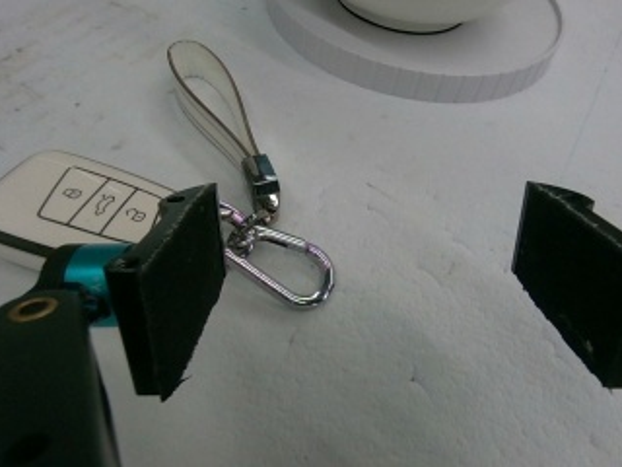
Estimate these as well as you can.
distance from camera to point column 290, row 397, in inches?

About 4.6 in

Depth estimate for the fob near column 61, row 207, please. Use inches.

About 5.0 in

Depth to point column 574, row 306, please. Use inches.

About 3.2 in

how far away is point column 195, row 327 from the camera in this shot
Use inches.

About 3.5 in

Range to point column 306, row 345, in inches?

About 5.0 in

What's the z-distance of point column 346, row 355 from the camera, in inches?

About 4.9 in

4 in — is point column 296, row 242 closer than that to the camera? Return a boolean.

False

